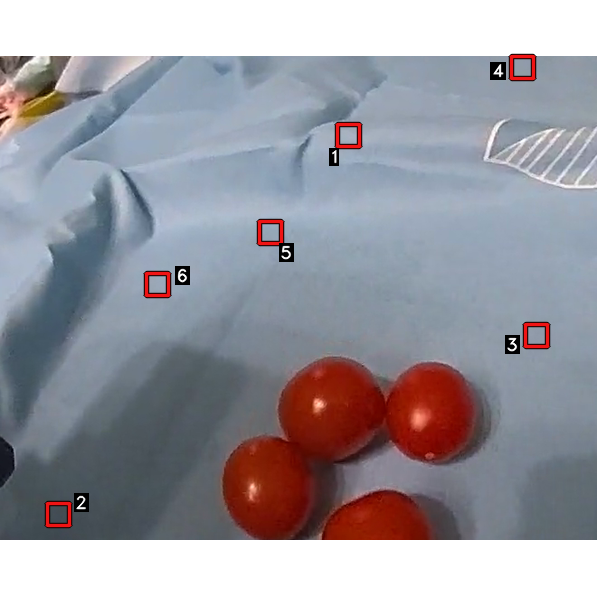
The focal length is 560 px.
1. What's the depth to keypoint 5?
26.1 cm.
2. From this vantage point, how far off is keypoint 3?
17.6 cm.
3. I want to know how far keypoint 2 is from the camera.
17.6 cm.
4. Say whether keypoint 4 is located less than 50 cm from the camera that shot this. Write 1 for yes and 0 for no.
1
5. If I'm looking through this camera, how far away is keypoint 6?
25.9 cm.
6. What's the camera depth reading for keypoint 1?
25.4 cm.
